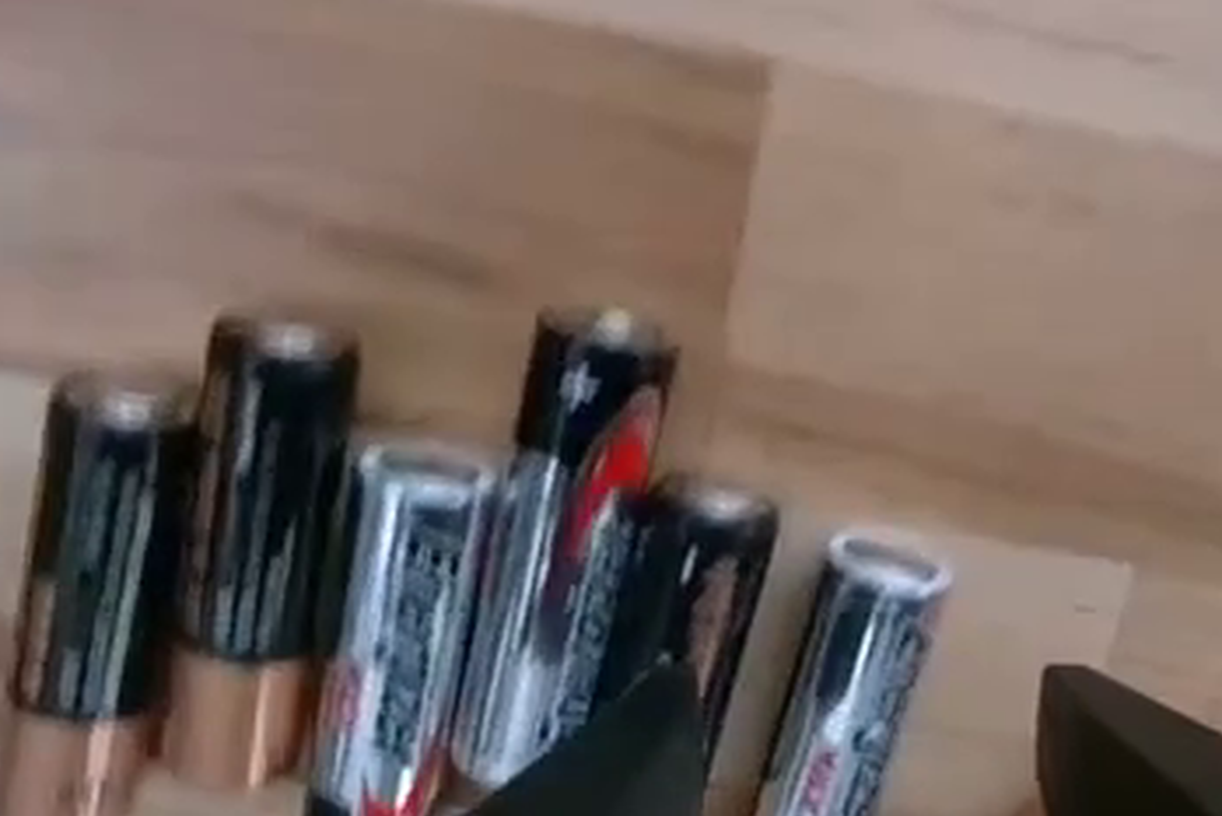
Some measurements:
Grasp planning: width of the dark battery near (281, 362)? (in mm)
14 millimetres
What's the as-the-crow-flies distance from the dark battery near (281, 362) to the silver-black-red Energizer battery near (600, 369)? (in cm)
3.0 centimetres
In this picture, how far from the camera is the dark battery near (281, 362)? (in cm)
10.8 centimetres
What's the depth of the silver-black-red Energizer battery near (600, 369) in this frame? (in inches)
4.4 inches
